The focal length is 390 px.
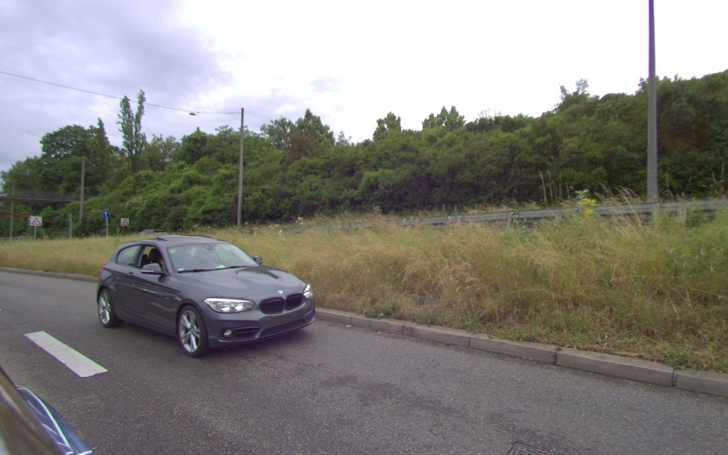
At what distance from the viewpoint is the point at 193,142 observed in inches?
2705

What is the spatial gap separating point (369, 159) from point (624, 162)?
19.0 metres

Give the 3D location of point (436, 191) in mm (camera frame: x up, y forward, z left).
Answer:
(2316, 25819, -4774)

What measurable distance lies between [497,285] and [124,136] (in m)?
73.1

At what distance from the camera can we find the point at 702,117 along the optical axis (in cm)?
1796

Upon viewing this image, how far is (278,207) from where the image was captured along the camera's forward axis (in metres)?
33.1

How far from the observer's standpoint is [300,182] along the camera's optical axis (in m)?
35.3

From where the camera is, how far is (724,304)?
4322mm

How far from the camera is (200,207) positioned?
138ft

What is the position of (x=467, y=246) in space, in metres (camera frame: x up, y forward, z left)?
(-0.34, 7.02, -1.87)

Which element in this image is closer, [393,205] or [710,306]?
[710,306]

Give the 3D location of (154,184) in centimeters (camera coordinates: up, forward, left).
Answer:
(556, 5162, 2783)

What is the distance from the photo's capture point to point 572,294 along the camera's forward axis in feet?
16.6

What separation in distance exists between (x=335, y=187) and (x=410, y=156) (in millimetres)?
6522

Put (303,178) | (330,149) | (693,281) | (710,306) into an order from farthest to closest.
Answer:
(330,149) → (303,178) → (693,281) → (710,306)

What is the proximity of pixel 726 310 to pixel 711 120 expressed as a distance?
1934 centimetres

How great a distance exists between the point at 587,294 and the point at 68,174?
3402 inches

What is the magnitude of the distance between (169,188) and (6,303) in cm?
4348

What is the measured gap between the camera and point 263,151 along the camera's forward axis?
50.9 metres

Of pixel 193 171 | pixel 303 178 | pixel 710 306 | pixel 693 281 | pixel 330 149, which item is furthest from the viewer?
pixel 193 171

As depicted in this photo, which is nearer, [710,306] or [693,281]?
[710,306]

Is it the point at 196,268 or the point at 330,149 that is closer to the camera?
the point at 196,268

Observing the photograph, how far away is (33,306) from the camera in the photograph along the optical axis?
8550 millimetres
